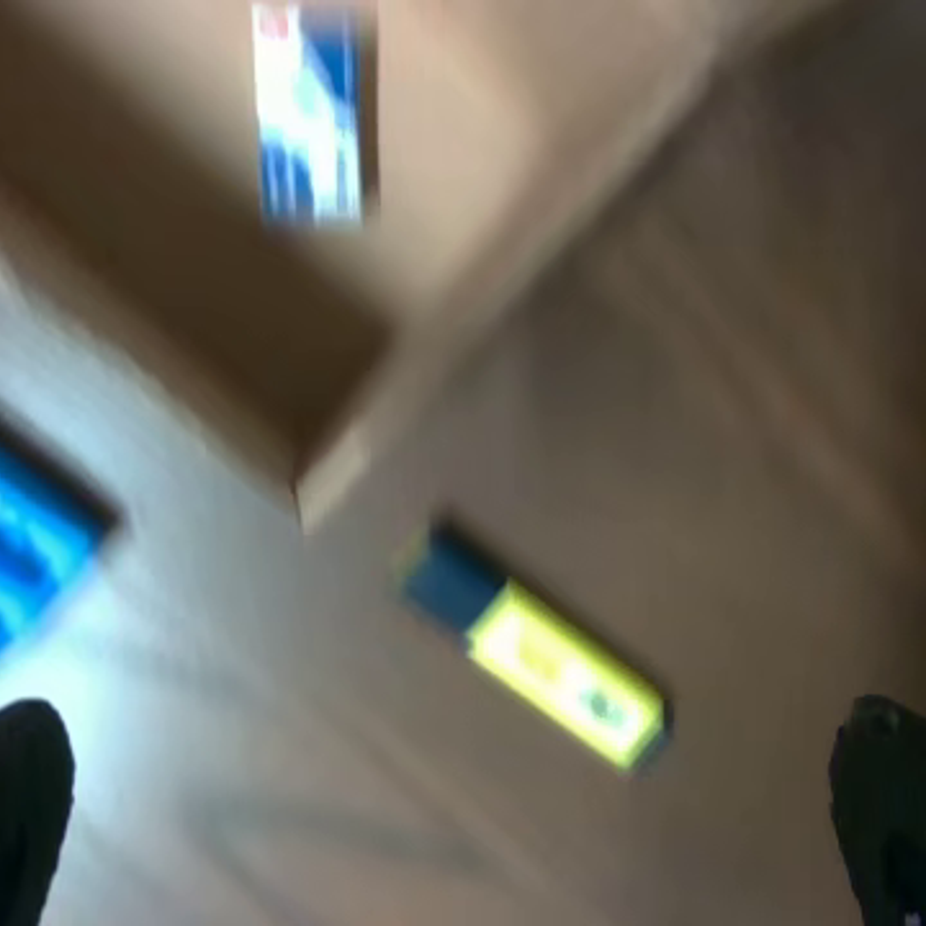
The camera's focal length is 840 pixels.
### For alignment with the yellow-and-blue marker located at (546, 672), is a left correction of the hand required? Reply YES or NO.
NO

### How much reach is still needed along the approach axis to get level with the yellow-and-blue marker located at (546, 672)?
16.5cm

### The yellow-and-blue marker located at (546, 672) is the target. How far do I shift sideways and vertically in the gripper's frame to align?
right: 3.5cm / down: 11.9cm

